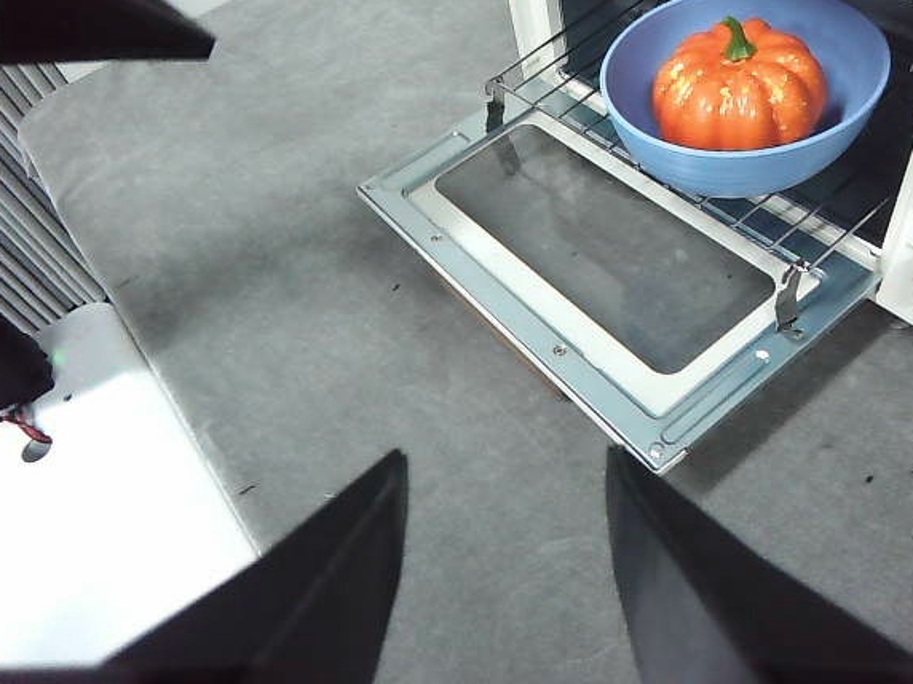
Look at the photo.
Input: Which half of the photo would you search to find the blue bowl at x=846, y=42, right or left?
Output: right
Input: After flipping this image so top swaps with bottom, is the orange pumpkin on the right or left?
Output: right
